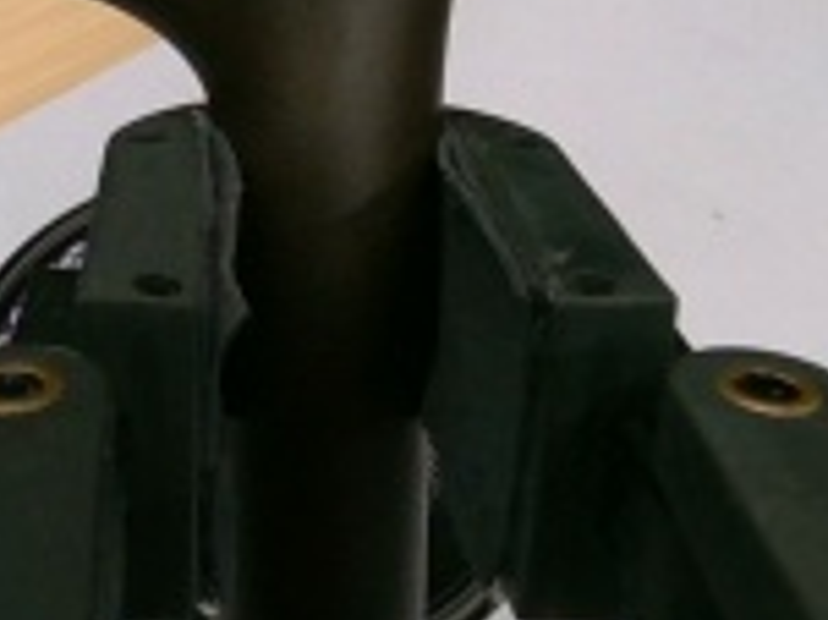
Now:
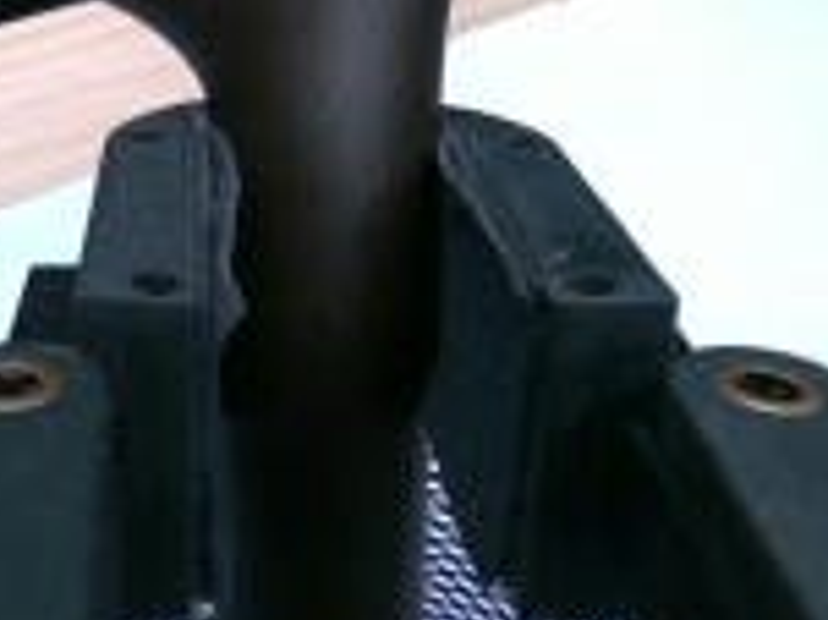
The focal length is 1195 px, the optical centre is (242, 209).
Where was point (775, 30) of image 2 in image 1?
out of view
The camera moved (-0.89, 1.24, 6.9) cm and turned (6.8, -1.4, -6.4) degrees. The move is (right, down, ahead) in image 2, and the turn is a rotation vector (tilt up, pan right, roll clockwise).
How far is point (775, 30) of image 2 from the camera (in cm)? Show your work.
Same point in image 1: out of view, so can't triangulate
Depth by eye ≈ 37.4 cm
